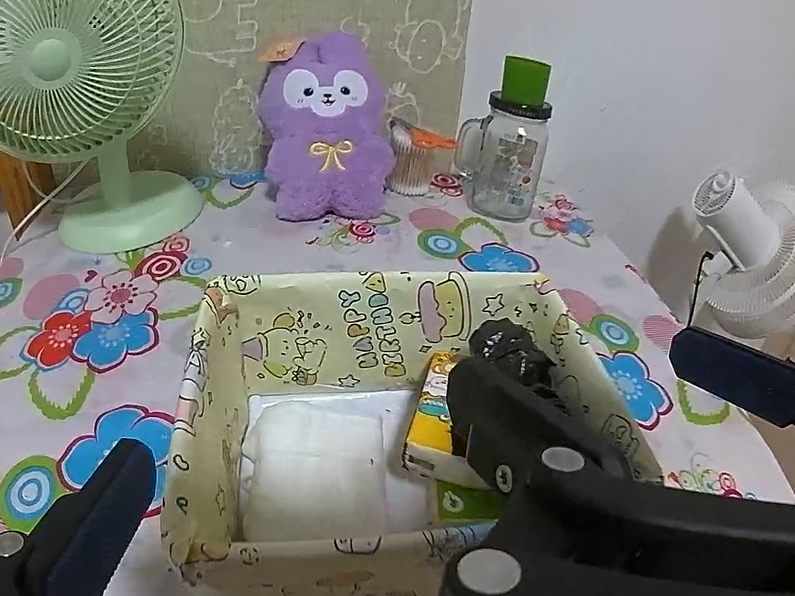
Of the purple plush toy and the pale yellow cartoon-print fabric box, which is a longer way from the camera? -> the purple plush toy
Width of the purple plush toy greater than 0.05 metres? Reply YES or NO. -> YES
